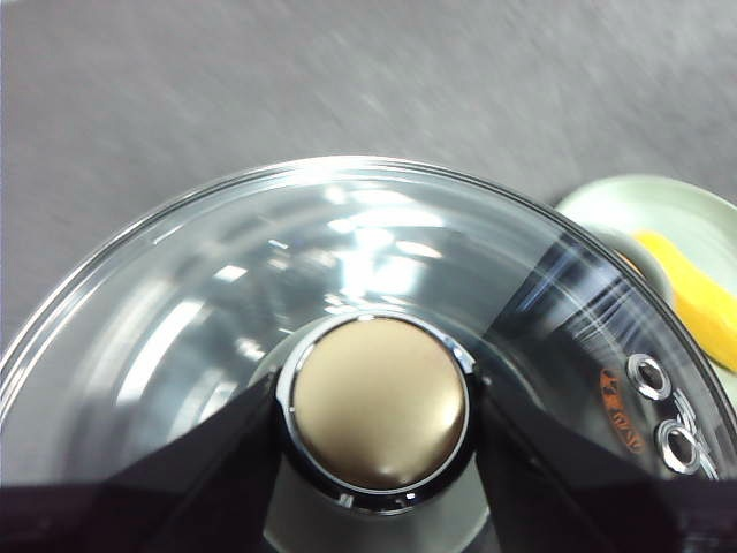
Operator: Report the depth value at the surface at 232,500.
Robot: The surface at 232,500 has a depth from the camera of 0.09 m.
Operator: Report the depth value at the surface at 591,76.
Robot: The surface at 591,76 has a depth from the camera of 0.51 m.
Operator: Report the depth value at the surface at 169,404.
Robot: The surface at 169,404 has a depth from the camera of 0.20 m.
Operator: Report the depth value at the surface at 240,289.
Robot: The surface at 240,289 has a depth from the camera of 0.21 m.
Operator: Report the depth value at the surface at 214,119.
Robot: The surface at 214,119 has a depth from the camera of 0.44 m.
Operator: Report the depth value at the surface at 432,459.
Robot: The surface at 432,459 has a depth from the camera of 0.10 m.
